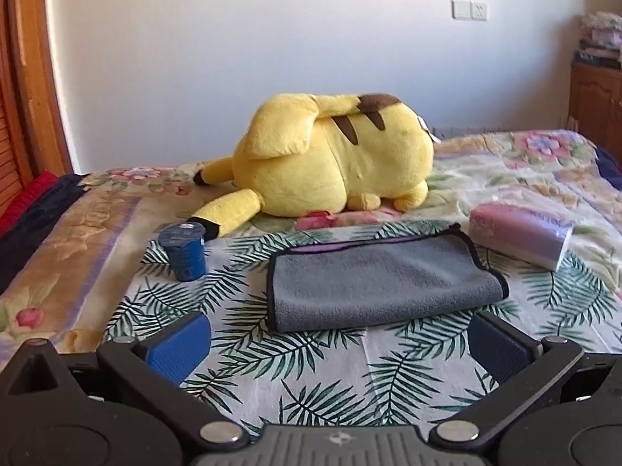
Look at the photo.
### So how far away from us is the palm-leaf cloth in this picture (millimetres)?
385 mm

### Q: distance between the grey towel at (381, 282) and the blue cup at (185, 250) (millimetres)?
265 mm

### Find which of the yellow plush toy and the blue cup lies farther from the camera.
the yellow plush toy

